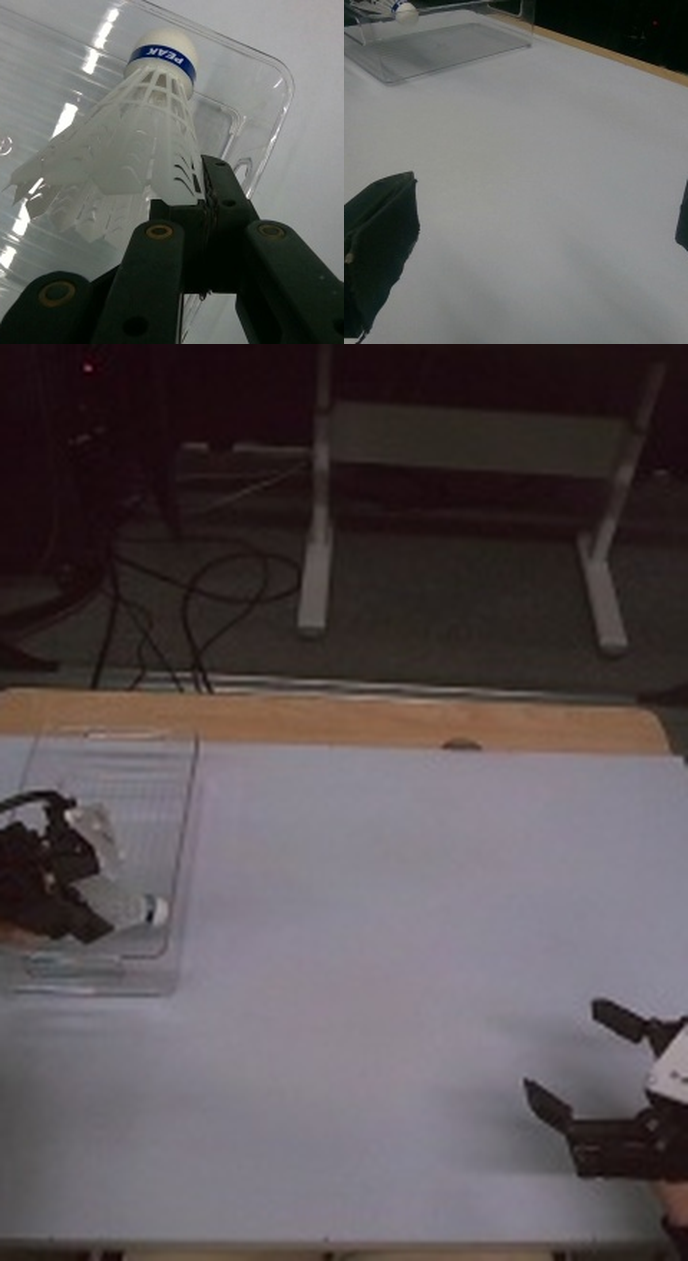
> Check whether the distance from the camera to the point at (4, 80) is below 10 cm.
No
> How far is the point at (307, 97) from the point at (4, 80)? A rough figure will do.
18 cm
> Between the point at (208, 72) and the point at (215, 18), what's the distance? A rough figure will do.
3 cm
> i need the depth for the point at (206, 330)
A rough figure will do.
19 cm
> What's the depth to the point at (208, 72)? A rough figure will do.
19 cm
